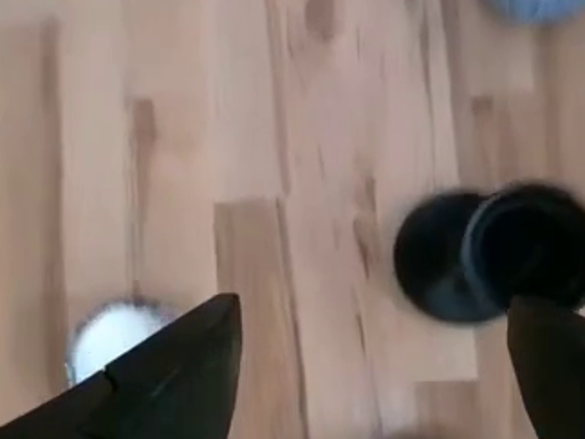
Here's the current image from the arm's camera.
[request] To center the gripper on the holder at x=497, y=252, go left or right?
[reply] right
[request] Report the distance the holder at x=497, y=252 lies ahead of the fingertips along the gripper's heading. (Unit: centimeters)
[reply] 3.9
